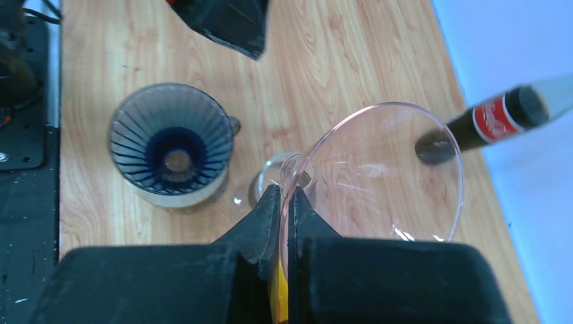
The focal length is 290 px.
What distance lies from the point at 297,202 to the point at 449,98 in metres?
0.598

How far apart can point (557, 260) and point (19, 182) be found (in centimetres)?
80.4

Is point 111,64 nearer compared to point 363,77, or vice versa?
point 111,64

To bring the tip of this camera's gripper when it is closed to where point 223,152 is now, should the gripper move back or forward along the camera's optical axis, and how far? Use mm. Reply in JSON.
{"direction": "forward", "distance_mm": 103}

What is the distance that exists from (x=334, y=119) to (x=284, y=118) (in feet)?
0.292

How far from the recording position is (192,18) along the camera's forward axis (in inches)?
6.71

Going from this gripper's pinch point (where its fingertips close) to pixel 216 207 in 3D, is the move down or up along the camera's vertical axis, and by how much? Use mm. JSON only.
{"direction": "down", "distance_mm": 45}

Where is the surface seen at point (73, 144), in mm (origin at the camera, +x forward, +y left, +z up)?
(350, 255, 19)

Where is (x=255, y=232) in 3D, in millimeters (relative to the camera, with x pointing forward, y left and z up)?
(87, 9, -22)

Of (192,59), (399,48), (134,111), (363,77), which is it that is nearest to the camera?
(134,111)

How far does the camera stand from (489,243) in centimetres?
51.7

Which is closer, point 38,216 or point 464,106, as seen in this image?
point 38,216

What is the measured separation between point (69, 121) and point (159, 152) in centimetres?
16.5

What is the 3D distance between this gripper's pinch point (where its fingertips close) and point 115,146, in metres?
0.140

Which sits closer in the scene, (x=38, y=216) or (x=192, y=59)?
(x=38, y=216)

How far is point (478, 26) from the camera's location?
1.949ft

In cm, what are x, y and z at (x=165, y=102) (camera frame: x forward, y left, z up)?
(25.4, 10.4, 5.1)

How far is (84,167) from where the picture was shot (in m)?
0.346

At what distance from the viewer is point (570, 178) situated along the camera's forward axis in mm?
477

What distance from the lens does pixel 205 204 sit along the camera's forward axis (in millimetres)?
377

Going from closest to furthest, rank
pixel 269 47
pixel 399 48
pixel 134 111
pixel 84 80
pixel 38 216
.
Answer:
pixel 134 111
pixel 38 216
pixel 84 80
pixel 269 47
pixel 399 48

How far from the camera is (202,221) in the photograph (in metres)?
0.373

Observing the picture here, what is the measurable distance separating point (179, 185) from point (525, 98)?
1.384 feet

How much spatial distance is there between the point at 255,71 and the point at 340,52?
174mm

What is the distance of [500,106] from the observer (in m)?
0.375

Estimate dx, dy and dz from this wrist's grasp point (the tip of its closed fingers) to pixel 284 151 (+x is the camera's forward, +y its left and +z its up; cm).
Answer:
(28.8, -0.7, 3.1)

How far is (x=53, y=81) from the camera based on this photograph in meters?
0.360
